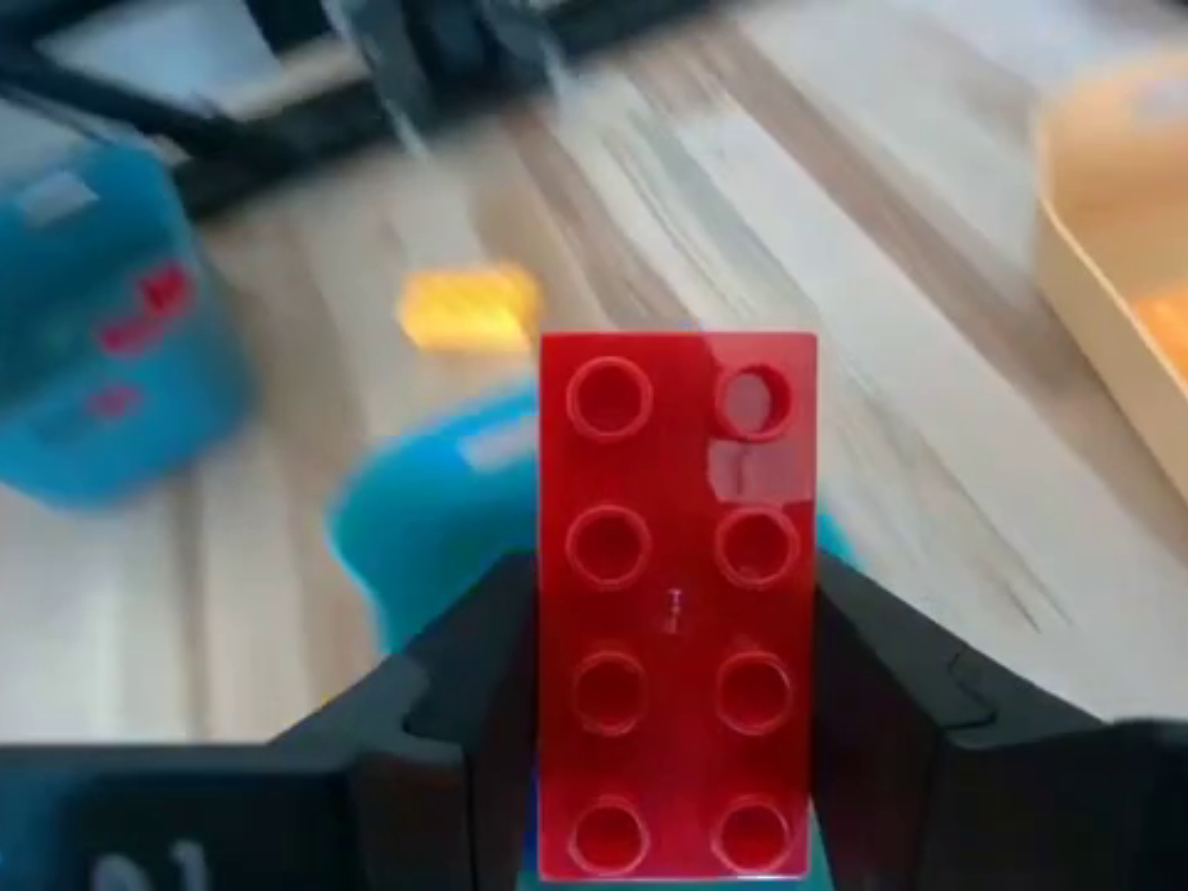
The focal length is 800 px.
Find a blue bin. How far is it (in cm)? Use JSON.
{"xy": [105, 387], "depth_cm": 34.9}
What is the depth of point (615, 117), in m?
0.501
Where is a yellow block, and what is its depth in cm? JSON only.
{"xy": [469, 308], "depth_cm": 39.8}
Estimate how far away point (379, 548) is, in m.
0.279
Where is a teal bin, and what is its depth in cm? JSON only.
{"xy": [436, 511], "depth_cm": 29.4}
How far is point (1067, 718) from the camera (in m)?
0.062
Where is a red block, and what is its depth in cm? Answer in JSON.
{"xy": [676, 412], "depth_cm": 8.8}
